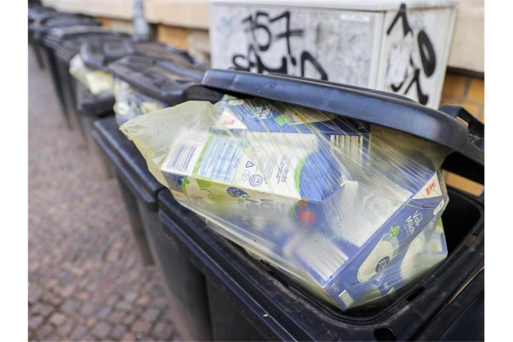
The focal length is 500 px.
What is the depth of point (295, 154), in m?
0.71
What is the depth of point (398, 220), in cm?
69.0
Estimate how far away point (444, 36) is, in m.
1.22
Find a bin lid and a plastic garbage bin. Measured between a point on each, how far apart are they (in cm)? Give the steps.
Bin lid: pixel (370, 110), depth ≈ 65.5 cm
Plastic garbage bin: pixel (101, 62), depth ≈ 146.6 cm
Offset across the image ≈ 64.8 cm
Depth offset = 146.6 - 65.5 = 81.1 cm
Distance = √(offset across the image² + depth offset²) = √(64.8² + 81.1²) = 103.8 cm
